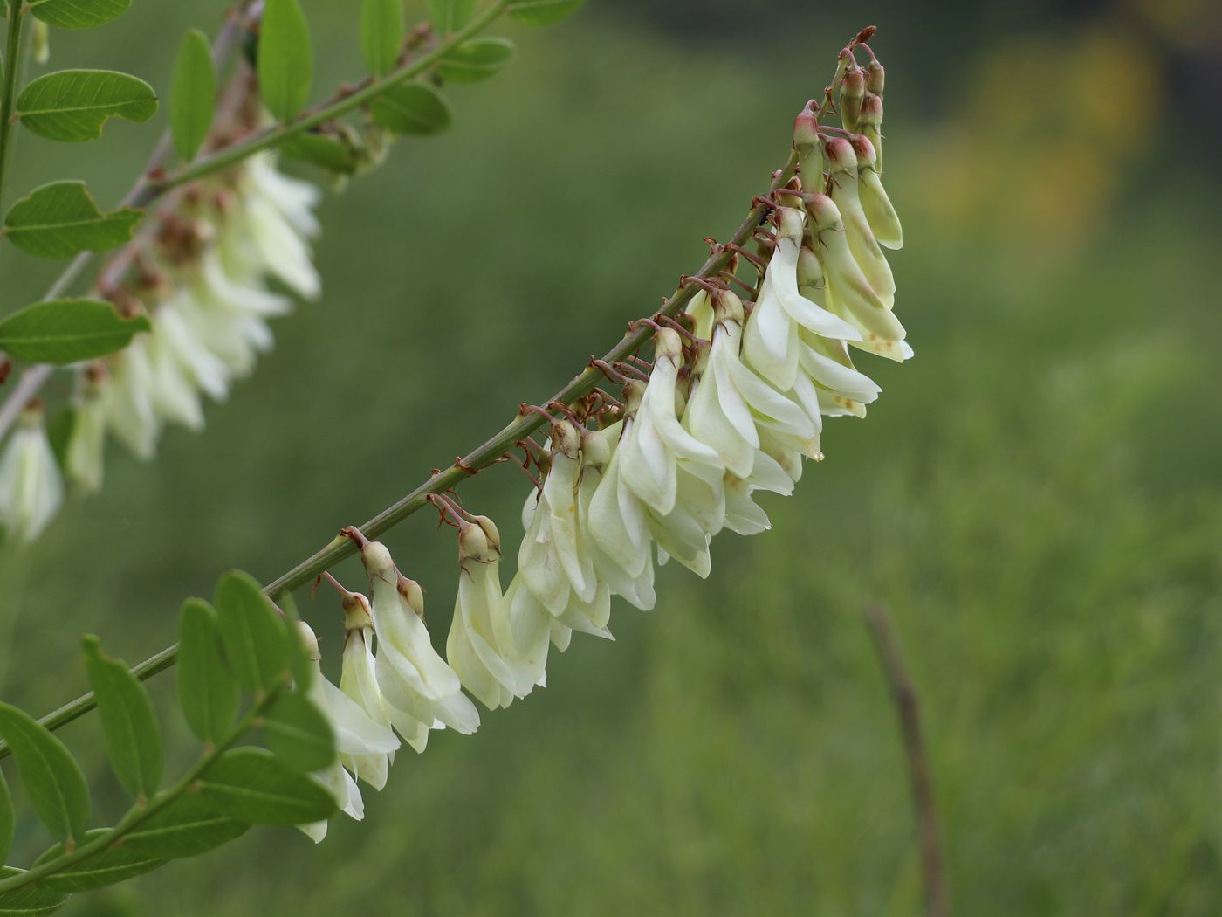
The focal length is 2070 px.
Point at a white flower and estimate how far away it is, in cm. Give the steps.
Location: (346, 739)
Opposite edges: (302, 621), (356, 819)
Size in pixels = sqrt((356 - 302)^2 + (819 - 621)^2) = 205 px
True size ≈ 1.9 cm
Distance from the camera = focal length * true size / size in pixels = 2070 * 1.9 / 205 = 19.2 cm
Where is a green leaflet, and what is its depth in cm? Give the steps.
Location: (126, 721)
Opposite edges: (95, 637), (150, 795)
Size in pixels = sqrt((150 - 95)^2 + (795 - 637)^2) = 167 px
True size ≈ 1.4 cm
Distance from the camera = focal length * true size / size in pixels = 2070 * 1.4 / 167 = 17.4 cm
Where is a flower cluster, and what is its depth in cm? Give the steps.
Location: (641, 470)
Opposite edges: (327, 778), (895, 216)
Size in pixels = sqrt((895 - 327)^2 + (778 - 216)^2) = 799 px
True size ≈ 7.4 cm
Distance from the camera = focal length * true size / size in pixels = 2070 * 7.4 / 799 = 19.2 cm
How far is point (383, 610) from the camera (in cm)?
19.7
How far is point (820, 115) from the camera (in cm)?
19.1
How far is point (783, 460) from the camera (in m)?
0.189
